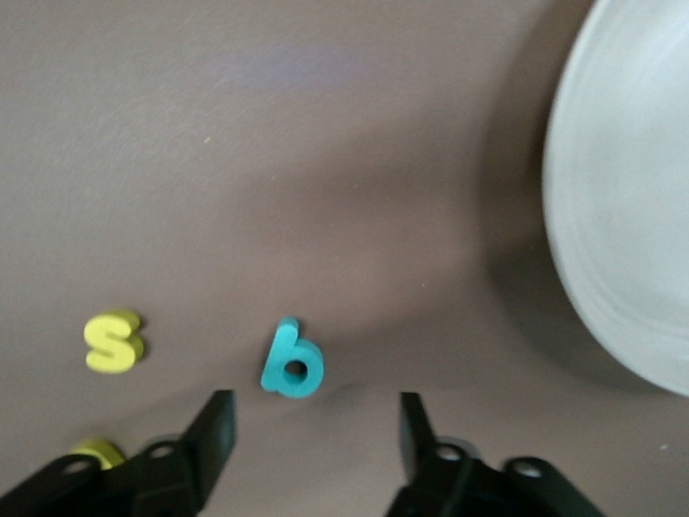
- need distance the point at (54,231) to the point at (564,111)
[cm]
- ~19.7 cm
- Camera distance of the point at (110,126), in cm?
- ~15.3 cm
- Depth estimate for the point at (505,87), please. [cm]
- ~15.5 cm
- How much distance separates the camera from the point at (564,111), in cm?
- ~14.6 cm
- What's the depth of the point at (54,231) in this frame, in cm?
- ~16.2 cm
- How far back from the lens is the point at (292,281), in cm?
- ~17.2 cm
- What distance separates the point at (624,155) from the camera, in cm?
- ~15.9 cm
